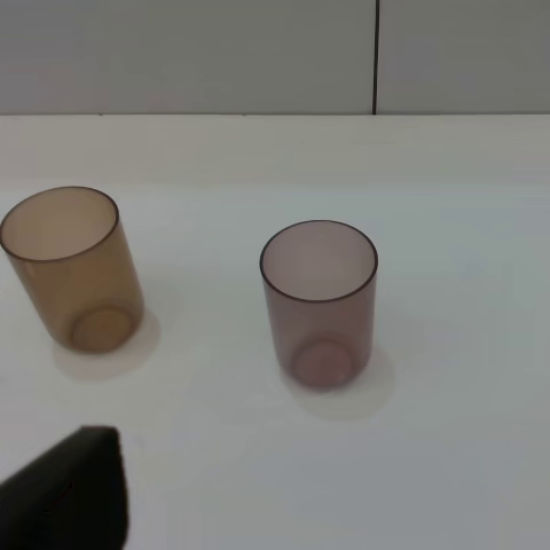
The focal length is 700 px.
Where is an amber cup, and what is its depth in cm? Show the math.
Position in the image: (75, 269)
Edge pixels: (40, 193), (123, 343)
Span in the image = sqrt((123 - 40)^2 + (343 - 193)^2) = 171 px
True span ≈ 10.6 cm
Depth = focal length * true span / span in the image = 700 * 10.6 / 171 = 43.4 cm
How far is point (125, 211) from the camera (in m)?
0.56
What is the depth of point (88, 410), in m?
0.43
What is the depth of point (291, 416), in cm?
43.0
